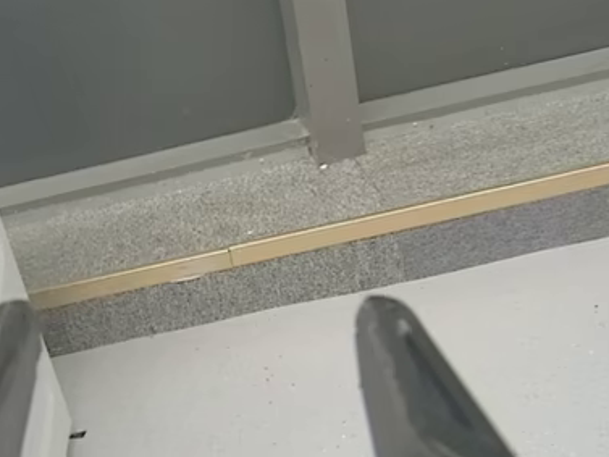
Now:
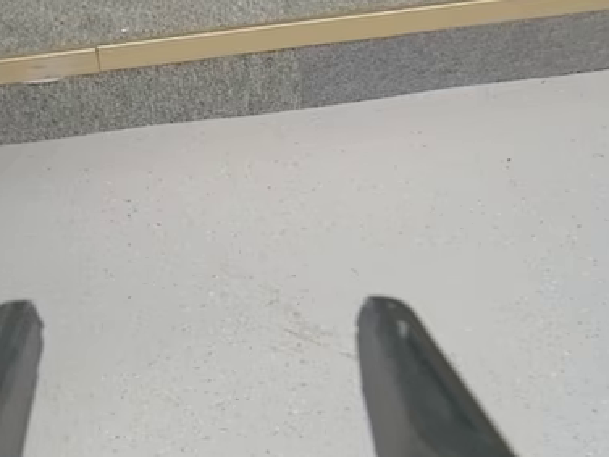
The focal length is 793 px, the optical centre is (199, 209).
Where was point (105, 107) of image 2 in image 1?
[240, 295]
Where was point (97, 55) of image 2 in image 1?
[230, 253]
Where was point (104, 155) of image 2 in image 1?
[242, 335]
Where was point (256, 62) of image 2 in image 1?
[362, 246]
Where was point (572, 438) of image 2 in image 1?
out of view
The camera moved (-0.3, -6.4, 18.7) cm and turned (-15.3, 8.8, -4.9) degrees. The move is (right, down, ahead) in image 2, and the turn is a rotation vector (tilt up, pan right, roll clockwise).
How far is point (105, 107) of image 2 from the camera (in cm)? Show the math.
Match in image 1: (240, 295)
Lens distortion: small
Corrected for the turn = (240, 295) rotated by (15.3, -8.8, 4.9) degrees = (119, 80)
Shift in y = 80 - 107 = -27 px
Pixels from centre = 80 - 209 = -129 px
Depth = (focal length * move down - pixels from centre * move ahead) / shift = (793 * (-6.4) - (-129) * 18.7) / (-27) = (-5075.2 - (-2412.3)) / (-27) = -2662.9 / (-27) = 98.6 cm
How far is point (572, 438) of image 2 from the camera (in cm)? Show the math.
Match in image 1: out of view, so can't triangulate
Depth by eye: about 61.3 cm
